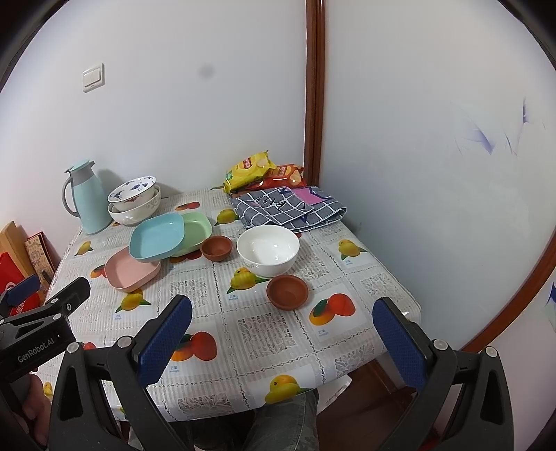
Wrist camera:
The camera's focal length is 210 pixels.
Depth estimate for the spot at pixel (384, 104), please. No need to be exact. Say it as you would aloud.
Forty-five centimetres
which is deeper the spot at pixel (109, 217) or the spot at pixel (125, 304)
The spot at pixel (109, 217)
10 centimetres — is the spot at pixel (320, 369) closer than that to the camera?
Nope
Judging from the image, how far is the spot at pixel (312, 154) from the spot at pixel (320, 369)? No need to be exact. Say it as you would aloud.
Seventy-eight centimetres
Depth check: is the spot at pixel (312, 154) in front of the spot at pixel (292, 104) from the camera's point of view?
Nope
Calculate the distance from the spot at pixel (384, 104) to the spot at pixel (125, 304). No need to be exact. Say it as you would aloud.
Seventy-nine centimetres
